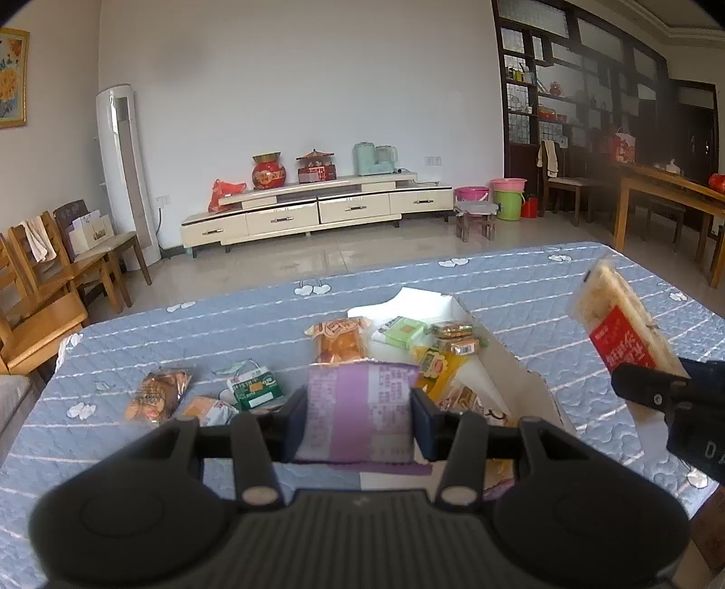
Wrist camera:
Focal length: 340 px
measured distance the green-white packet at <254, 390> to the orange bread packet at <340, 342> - 0.11 meters.
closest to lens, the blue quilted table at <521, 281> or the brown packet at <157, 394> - The brown packet.
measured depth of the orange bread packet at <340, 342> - 0.40 meters.
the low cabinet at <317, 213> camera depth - 2.40 meters.
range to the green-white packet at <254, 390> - 0.35 meters.
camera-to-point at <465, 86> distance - 2.25 meters.
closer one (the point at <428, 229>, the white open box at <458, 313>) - The white open box at <458, 313>.
